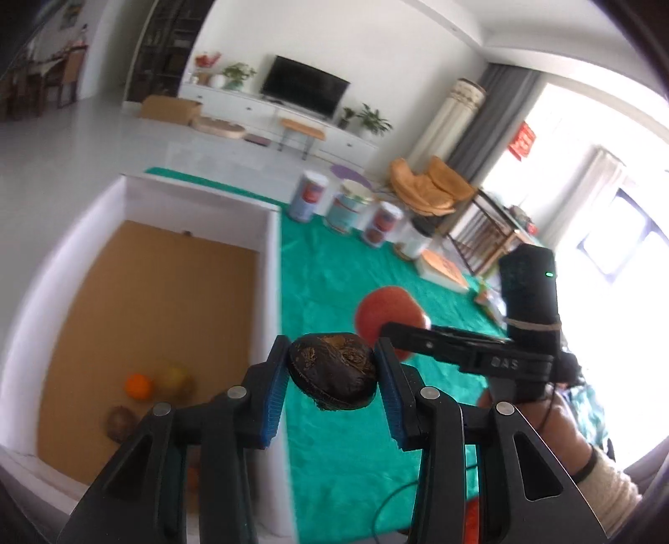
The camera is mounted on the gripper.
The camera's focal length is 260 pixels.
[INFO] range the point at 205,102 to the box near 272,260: 273.8cm.
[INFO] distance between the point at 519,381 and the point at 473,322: 61.7cm.
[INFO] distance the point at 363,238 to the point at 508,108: 254.4cm.
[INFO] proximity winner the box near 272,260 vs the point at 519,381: The point at 519,381.
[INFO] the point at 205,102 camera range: 200.6cm.
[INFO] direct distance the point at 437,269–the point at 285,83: 255.4cm.
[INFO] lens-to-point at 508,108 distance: 172.5cm.
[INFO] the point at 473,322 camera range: 68.2cm.
